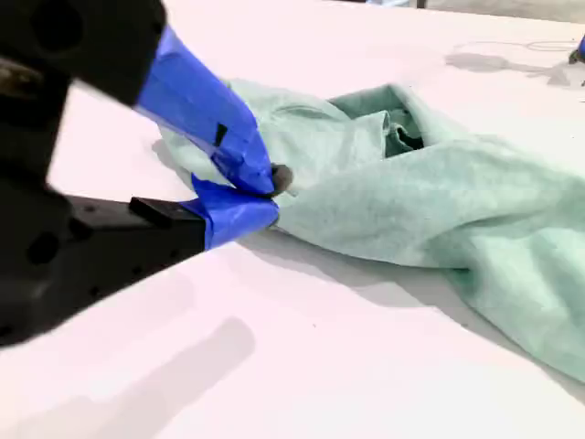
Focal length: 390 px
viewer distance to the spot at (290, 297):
15 centimetres
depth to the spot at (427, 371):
12 centimetres
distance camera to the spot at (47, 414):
12 centimetres
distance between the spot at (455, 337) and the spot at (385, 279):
3 centimetres
